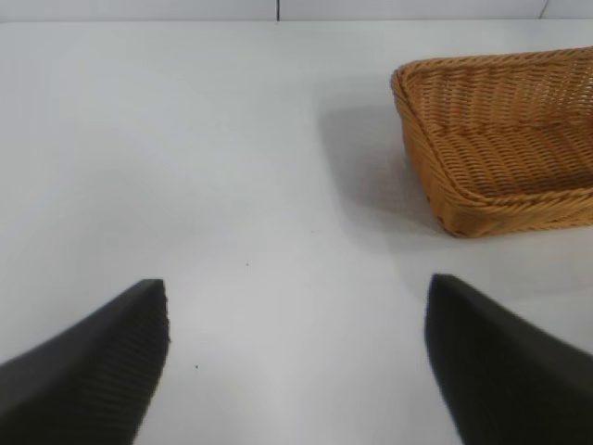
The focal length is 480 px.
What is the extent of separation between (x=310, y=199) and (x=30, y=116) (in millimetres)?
321

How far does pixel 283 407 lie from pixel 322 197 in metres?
0.20

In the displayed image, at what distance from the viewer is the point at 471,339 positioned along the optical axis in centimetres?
9.8

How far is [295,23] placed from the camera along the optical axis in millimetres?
673

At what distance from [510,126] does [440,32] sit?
21.7cm

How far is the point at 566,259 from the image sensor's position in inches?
17.23

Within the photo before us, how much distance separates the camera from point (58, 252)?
41.5 cm

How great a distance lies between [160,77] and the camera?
0.58 meters

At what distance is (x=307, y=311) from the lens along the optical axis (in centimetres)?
39.1

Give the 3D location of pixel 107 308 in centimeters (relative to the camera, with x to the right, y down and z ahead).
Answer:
(-4.1, 2.1, 10.0)

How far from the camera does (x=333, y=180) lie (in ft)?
1.60

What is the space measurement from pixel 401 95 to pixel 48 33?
18.60 inches

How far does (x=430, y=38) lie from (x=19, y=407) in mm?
693

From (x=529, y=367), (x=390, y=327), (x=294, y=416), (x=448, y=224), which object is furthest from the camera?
(x=448, y=224)

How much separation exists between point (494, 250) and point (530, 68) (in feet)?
0.65

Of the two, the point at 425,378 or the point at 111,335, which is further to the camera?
the point at 425,378

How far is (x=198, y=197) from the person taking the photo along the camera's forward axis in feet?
1.52

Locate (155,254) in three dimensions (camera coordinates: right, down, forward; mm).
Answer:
(-128, 39, 418)

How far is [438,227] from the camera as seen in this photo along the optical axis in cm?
45.3

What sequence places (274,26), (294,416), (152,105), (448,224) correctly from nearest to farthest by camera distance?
(294,416), (448,224), (152,105), (274,26)

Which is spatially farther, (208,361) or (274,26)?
(274,26)

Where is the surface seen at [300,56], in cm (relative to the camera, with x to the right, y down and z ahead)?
(-0.2, -20.0, 62.4)

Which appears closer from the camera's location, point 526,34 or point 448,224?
point 448,224
